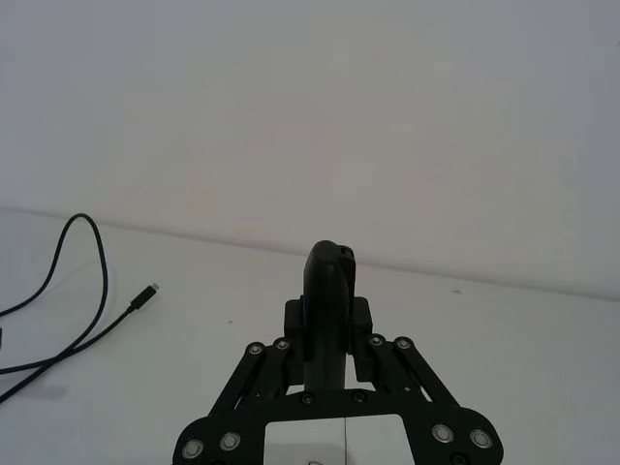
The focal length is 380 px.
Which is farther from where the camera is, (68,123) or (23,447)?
(68,123)

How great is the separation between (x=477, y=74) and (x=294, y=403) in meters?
0.458

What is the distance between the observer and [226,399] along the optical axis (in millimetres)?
117

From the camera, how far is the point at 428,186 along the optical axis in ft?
1.721

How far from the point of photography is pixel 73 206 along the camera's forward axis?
647 mm

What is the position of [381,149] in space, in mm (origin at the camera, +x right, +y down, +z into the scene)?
(94, -112, 515)

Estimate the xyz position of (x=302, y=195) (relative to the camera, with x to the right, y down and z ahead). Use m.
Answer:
(-0.014, -0.056, 0.568)

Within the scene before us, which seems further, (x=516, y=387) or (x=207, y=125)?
(x=207, y=125)

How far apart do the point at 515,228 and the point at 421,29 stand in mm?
287

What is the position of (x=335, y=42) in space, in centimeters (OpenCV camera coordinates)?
(2.9, -23.3, 46.3)

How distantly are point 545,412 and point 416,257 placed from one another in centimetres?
27.0

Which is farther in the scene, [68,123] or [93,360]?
[68,123]

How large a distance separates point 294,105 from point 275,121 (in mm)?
36

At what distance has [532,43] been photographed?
42.0cm

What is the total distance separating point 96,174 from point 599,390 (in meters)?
0.721

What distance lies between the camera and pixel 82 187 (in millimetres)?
625

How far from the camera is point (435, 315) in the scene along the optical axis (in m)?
0.463

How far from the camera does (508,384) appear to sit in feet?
1.231

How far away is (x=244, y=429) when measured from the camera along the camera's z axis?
4.03 inches

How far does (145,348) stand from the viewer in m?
0.396

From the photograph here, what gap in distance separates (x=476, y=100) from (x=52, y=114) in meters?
0.603
